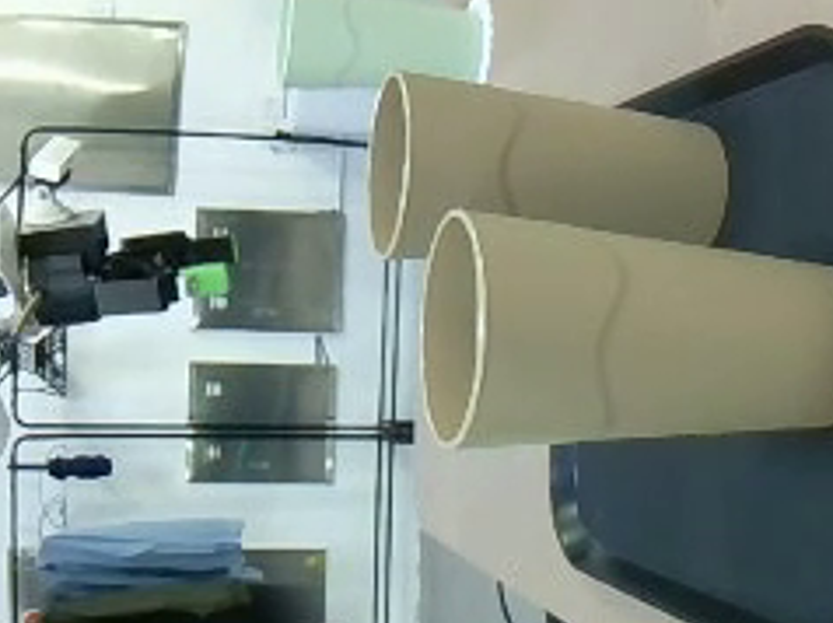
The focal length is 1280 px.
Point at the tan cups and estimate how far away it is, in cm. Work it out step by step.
Pixel: (624, 344)
Endpoints: (642, 236), (642, 439)
Size in the image = 439 - 236 = 203 px
Actual size ≈ 7.3 cm
Depth = focal length · actual size / size in the image = 1280 · 7.3 / 203 = 46.0 cm
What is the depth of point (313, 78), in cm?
96.5
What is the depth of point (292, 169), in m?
4.355
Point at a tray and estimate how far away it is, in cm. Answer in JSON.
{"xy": [715, 523], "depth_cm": 59.9}
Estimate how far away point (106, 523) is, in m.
4.158
